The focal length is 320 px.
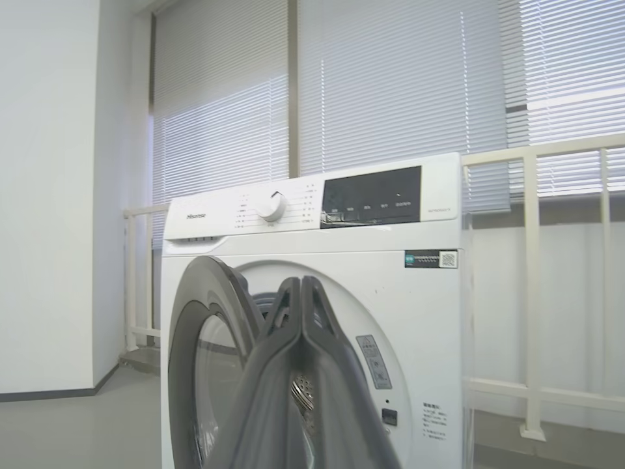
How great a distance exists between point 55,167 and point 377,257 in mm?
1592

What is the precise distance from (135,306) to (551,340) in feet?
6.03

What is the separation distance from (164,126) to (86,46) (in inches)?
19.17

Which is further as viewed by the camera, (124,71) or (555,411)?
(124,71)

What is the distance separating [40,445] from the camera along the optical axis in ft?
3.35

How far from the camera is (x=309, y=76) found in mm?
1303

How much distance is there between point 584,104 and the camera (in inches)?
36.37

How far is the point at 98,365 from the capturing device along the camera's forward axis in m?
1.46

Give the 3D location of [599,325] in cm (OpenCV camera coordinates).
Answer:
(79.3, 25.1, 91.0)

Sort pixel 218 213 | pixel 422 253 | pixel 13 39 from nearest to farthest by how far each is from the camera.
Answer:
pixel 422 253 < pixel 218 213 < pixel 13 39

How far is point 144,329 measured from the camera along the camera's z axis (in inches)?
66.27

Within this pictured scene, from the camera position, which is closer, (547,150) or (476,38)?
(547,150)

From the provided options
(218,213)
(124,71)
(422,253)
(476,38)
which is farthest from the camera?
(124,71)

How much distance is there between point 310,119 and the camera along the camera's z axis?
1.29 meters

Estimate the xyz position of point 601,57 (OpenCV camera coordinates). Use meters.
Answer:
(0.812, -0.497, 0.909)

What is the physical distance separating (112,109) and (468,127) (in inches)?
64.79

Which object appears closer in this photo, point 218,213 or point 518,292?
point 218,213

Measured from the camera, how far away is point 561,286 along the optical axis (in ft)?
3.09

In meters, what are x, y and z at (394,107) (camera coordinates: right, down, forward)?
(0.291, -0.450, 1.151)

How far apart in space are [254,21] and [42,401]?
6.489 ft

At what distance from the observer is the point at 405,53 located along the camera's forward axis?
1140mm

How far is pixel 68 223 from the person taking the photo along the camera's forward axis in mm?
1393

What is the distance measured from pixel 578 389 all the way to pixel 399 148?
0.88 m
